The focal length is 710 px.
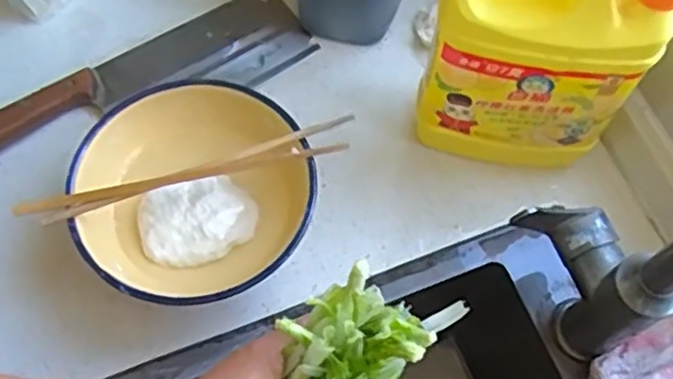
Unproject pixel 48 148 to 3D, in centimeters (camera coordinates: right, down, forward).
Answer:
(-24.4, -3.5, 59.7)

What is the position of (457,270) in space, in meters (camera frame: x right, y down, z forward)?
(0.095, 0.063, 0.554)

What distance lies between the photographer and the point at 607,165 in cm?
60.1

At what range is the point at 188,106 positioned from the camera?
1.747 ft

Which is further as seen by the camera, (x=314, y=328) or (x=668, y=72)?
(x=668, y=72)

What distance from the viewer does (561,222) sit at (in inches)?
18.83

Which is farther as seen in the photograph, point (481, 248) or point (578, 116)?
point (481, 248)

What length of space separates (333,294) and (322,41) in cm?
28.7

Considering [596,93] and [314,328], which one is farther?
[596,93]

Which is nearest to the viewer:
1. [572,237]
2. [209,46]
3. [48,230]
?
[572,237]

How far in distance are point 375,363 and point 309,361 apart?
0.039m

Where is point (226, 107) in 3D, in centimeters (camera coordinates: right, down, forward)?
(-8.3, -6.2, 53.2)

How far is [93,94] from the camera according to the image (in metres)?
0.597

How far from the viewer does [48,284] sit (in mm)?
554

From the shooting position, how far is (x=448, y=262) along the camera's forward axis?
1.825 feet

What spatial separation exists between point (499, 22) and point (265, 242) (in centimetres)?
23.3

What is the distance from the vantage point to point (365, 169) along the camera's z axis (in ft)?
1.925

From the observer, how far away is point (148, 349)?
20.81 inches

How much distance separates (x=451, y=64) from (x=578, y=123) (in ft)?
0.362

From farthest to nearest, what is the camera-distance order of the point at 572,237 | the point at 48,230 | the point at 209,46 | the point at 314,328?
1. the point at 209,46
2. the point at 48,230
3. the point at 572,237
4. the point at 314,328

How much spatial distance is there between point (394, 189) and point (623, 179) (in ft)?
0.647

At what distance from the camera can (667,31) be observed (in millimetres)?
428

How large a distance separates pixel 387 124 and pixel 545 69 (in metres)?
0.176
